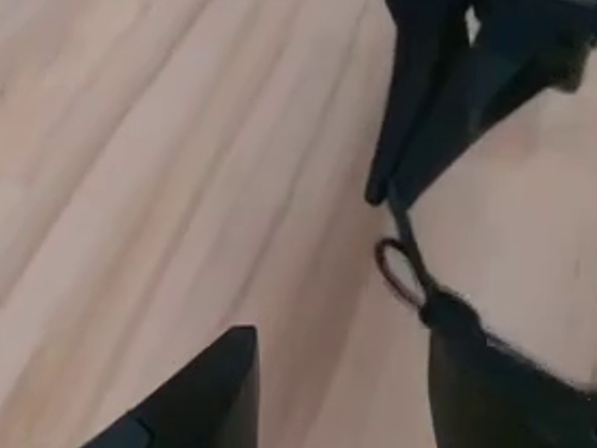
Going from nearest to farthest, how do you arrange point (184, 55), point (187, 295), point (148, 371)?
point (148, 371), point (187, 295), point (184, 55)

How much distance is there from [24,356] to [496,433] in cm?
24.9

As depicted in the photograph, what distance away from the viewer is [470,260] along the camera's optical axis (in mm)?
345

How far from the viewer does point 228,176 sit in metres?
0.353

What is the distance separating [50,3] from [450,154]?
28.3 centimetres

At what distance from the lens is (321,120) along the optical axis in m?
0.384

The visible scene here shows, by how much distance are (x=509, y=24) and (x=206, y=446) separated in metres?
0.181

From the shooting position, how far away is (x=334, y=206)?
352 mm

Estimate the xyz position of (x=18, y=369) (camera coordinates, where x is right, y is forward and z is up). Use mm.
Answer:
(-114, 282, -59)

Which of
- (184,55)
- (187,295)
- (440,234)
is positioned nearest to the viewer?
(187,295)

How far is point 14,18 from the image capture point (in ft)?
1.290

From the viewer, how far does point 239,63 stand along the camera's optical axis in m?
0.400

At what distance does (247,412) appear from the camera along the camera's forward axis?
9.1 centimetres

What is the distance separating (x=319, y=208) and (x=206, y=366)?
26.4cm

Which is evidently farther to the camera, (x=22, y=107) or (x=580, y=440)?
(x=22, y=107)

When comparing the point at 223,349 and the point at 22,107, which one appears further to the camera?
the point at 22,107

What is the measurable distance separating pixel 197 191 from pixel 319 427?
0.129 metres

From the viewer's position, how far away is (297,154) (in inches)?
14.46

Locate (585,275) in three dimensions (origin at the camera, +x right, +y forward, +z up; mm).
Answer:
(143, 350, -26)

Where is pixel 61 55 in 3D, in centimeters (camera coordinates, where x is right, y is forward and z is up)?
(-13.0, 38.3, 9.2)

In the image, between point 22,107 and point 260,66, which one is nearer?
point 22,107

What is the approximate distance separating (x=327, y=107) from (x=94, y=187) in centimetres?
13.4

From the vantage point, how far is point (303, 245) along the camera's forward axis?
0.336 m
